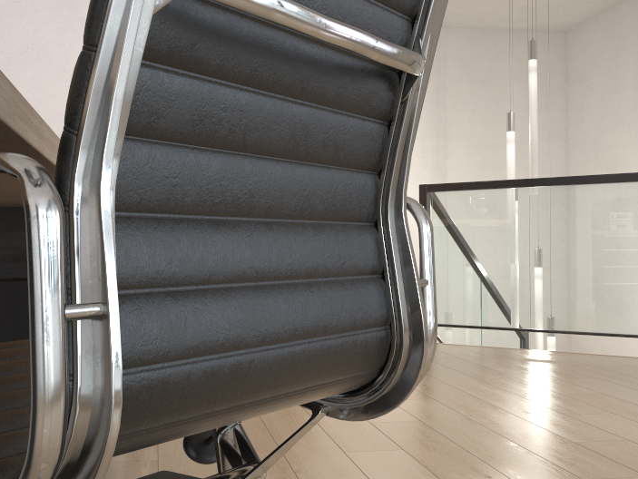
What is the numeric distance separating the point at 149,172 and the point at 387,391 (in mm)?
451

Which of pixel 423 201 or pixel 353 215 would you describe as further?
pixel 423 201

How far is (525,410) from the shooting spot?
9.82 feet

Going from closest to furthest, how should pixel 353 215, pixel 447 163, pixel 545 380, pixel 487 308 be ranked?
pixel 353 215, pixel 545 380, pixel 487 308, pixel 447 163

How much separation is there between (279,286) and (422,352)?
242 millimetres

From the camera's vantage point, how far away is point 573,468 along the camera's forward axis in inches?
87.2

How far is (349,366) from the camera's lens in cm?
87

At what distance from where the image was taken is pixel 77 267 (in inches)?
21.4

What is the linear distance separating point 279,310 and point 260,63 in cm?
23

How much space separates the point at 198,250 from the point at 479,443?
2.01 m

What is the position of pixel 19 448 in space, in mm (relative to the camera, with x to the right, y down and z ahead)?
(-246, 172, 650)

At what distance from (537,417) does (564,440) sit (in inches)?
13.1

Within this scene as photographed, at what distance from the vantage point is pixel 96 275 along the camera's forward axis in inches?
21.7

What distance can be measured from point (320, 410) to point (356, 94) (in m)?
0.39

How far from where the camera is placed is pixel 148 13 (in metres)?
0.57

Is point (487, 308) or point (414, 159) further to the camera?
point (414, 159)

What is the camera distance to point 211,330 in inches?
26.4

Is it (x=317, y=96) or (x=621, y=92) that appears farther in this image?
(x=621, y=92)

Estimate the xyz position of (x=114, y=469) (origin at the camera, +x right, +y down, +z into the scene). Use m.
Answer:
(-0.55, 0.62, 2.16)

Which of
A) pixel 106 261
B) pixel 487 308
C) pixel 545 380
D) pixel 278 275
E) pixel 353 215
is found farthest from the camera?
pixel 487 308

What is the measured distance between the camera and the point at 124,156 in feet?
1.98

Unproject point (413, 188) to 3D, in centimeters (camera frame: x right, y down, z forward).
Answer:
(83, -45, 715)

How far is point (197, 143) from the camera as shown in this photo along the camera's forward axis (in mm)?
669
